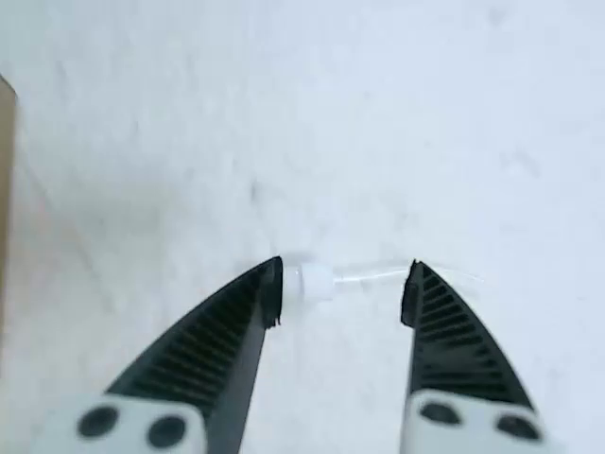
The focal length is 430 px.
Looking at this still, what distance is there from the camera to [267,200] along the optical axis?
26.5 cm

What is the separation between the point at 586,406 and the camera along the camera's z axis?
287 mm

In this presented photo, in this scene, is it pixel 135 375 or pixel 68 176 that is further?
pixel 68 176

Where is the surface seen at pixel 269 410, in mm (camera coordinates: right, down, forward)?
(-16, 106, 242)

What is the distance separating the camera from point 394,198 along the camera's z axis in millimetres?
285

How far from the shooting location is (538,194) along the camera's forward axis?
1.018 feet

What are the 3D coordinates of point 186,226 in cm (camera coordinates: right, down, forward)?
(-6.5, 0.2, 25.0)

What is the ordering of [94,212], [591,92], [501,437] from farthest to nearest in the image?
1. [591,92]
2. [94,212]
3. [501,437]

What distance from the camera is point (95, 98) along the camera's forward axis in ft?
0.827

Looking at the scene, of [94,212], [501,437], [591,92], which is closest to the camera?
[501,437]

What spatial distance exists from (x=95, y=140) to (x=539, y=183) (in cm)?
29.8

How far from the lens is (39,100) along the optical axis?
0.246m

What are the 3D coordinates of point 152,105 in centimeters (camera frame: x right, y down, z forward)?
(-8.7, -7.0, 25.8)

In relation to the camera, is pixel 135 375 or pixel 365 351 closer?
pixel 135 375

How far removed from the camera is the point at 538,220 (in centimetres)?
30.6

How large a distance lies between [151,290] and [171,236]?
1.26 inches

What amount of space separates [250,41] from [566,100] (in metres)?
0.243

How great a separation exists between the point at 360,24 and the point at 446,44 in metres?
0.067

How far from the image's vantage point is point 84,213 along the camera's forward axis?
239 millimetres

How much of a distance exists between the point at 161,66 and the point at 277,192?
0.344 ft

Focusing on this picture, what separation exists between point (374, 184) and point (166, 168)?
132 mm

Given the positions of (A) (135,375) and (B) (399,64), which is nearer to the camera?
(A) (135,375)

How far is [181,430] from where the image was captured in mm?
74
